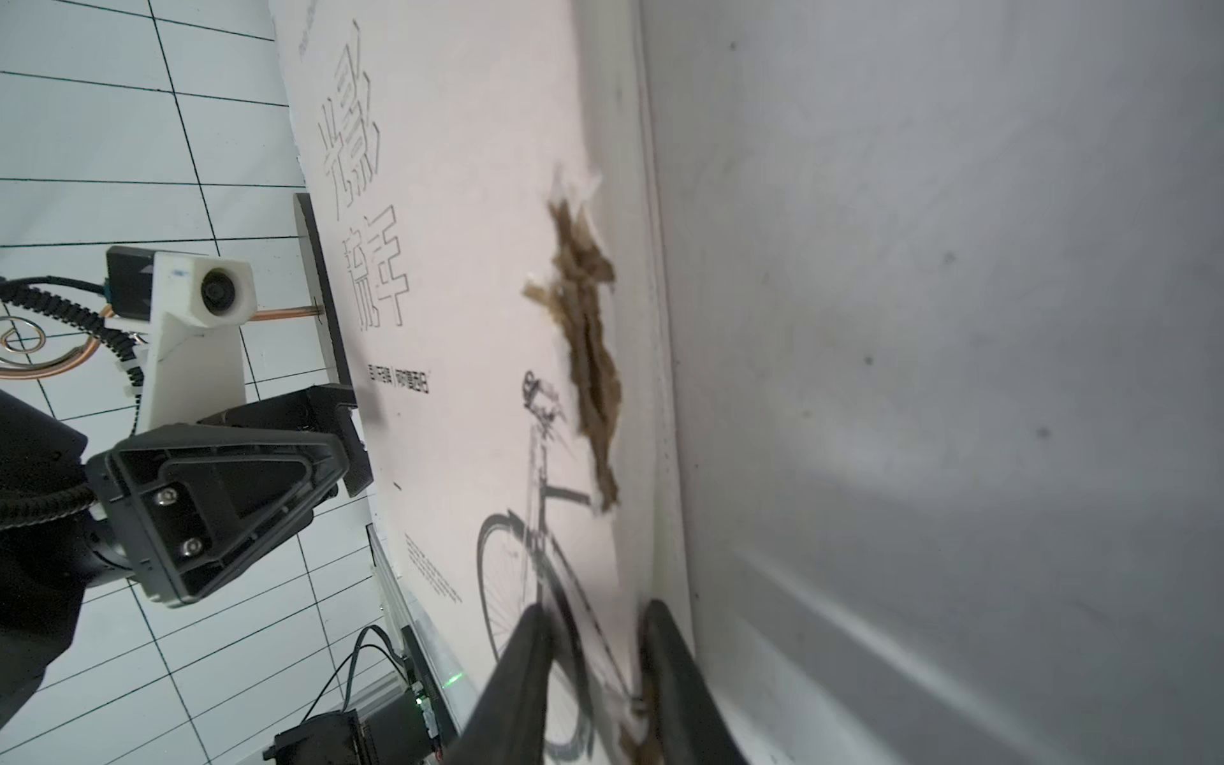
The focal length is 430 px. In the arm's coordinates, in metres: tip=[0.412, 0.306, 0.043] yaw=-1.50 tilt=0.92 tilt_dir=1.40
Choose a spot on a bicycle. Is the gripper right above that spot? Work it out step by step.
Bicycle: at (516, 546)
Going straight down, the gripper lands at: (667, 580)
Error right in the picture ≈ -0.033 m
Error up in the picture ≈ 0.002 m
Picture right, in the arm's axes = (cos(yaw), sin(yaw)) = (cos(-1.50), sin(-1.50)) = (0.071, -0.997)
Picture up, in the arm's axes = (-sin(yaw), cos(yaw)) = (0.997, 0.071)
Move = error right × picture right + error up × picture up = -0.033 × (0.071, -0.997) + 0.002 × (0.997, 0.071) = (0.000, 0.033) m
Goal = tip + move = (0.412, 0.306) + (0.000, 0.033) = (0.412, 0.339) m
Length of the move = √(0.000² + 0.033²) = 0.033 m
Lined up (within 0.02 m)? 0.033 ≥ 0.02, so no
